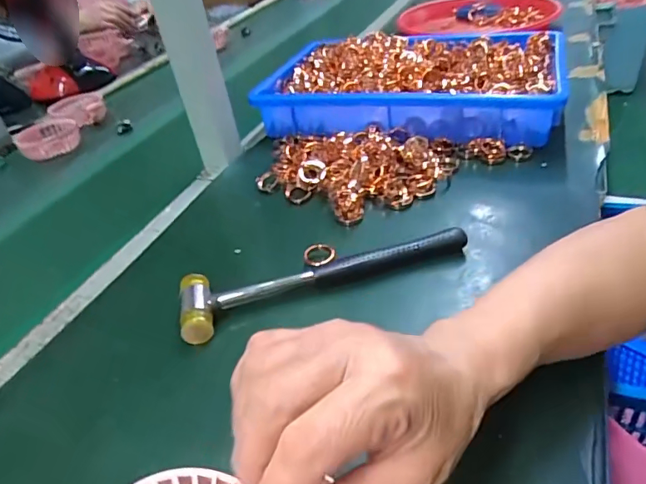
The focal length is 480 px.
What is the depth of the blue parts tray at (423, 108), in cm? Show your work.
Edge pixels: (248, 100), (568, 85)
True span: about 42.6 cm
Span in pixels = sqrt((568 - 248)^2 + (100 - 85)^2) = 320 px
Depth = focal length * true span / span in pixels = 480 * 42.6 / 320 = 63.9 cm
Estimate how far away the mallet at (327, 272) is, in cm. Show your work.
Edge pixels: (180, 330), (462, 229)
True span: about 25.2 cm
Span in pixels = sqrt((462 - 180)^2 + (330 - 229)^2) = 300 px
Depth = focal length * true span / span in pixels = 480 * 25.2 / 300 = 40.3 cm
